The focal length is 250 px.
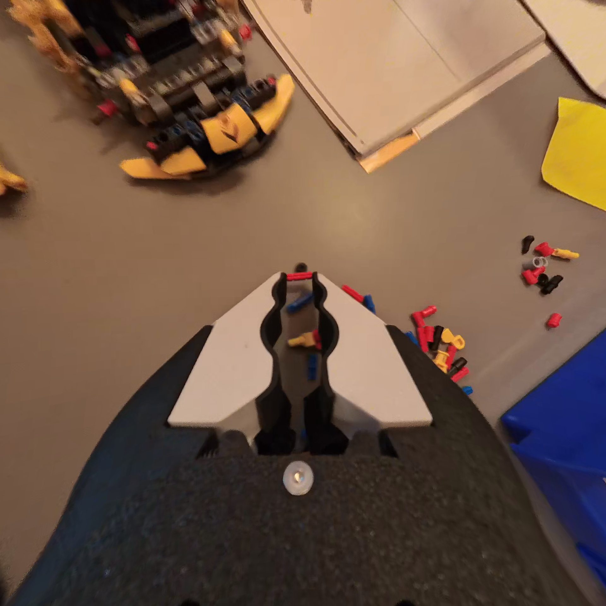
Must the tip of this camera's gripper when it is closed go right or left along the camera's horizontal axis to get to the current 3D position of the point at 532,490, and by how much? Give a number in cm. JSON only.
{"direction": "right", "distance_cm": 14.6}

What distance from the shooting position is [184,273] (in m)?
0.158

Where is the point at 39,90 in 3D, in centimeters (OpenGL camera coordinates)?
(-16.7, 13.5, -16.2)

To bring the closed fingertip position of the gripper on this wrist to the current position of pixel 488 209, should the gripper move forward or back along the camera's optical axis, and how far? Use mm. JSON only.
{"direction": "forward", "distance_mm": 30}

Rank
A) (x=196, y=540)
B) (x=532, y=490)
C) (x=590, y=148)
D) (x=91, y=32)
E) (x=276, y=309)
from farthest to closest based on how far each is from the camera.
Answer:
(x=590, y=148), (x=532, y=490), (x=91, y=32), (x=276, y=309), (x=196, y=540)

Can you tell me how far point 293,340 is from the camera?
154 millimetres

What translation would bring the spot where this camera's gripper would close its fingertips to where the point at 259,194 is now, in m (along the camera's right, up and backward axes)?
(-0.028, 0.056, -0.016)

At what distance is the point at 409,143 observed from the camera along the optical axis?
0.182m

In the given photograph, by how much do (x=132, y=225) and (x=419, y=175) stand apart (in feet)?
0.639

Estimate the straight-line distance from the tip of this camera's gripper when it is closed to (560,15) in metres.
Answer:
0.304

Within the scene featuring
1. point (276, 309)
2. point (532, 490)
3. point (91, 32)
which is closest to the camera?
point (276, 309)

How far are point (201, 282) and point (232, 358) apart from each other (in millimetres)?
92

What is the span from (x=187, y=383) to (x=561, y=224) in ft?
0.860

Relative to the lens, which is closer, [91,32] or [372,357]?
[372,357]

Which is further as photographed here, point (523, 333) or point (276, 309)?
point (523, 333)

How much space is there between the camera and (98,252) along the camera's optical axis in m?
0.154

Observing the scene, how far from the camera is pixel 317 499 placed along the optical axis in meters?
0.047

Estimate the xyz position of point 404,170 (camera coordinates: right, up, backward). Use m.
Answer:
(0.072, 0.093, -0.180)

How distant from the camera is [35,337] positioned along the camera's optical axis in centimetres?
14.5

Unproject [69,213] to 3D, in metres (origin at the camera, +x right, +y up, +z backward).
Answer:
(-0.142, 0.054, -0.155)

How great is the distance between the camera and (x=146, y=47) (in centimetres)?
13.9

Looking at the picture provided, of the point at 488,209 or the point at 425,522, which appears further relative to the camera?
the point at 488,209

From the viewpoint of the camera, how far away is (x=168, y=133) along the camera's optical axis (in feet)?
0.467

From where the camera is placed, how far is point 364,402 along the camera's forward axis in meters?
0.068

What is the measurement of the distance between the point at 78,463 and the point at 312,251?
0.180 m

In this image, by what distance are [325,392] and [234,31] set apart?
0.210 meters

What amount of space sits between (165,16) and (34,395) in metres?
0.222
